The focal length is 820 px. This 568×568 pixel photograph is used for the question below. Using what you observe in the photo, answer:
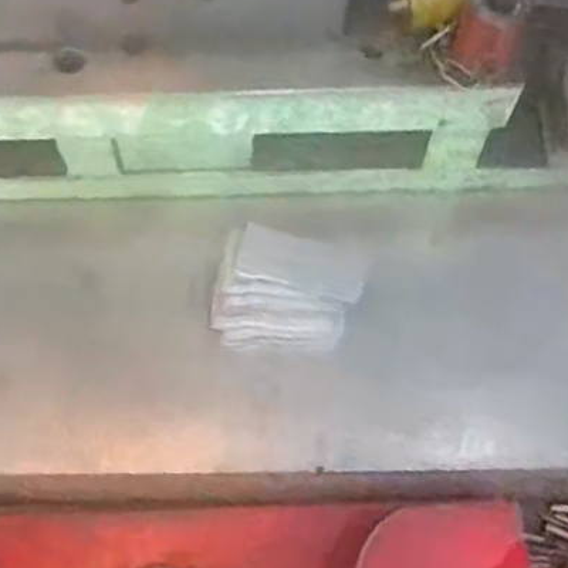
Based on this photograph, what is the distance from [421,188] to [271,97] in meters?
0.162

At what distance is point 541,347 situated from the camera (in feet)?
2.050

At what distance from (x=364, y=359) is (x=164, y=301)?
155 millimetres

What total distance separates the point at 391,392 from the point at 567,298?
0.507 feet

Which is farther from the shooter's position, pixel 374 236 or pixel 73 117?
pixel 374 236

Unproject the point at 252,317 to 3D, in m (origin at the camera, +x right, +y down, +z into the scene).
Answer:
(-0.024, 0.025, 0.599)

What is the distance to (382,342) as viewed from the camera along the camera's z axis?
62.3 cm

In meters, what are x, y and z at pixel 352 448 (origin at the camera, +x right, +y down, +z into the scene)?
(0.048, 0.116, 0.583)

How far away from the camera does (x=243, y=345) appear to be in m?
0.599

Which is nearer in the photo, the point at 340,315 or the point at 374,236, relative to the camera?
the point at 340,315

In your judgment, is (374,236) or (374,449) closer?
(374,449)

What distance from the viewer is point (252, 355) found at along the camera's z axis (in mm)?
597

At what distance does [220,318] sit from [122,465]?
12.6 centimetres

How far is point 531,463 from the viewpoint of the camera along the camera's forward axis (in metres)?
0.579

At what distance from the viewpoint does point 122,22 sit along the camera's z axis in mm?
540

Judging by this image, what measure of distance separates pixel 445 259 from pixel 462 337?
0.066 metres

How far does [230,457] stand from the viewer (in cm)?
57.3

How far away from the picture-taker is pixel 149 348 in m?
0.602

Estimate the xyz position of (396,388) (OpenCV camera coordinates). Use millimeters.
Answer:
(81, 76, 605)

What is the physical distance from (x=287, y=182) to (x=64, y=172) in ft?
0.575

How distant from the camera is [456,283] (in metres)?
0.650
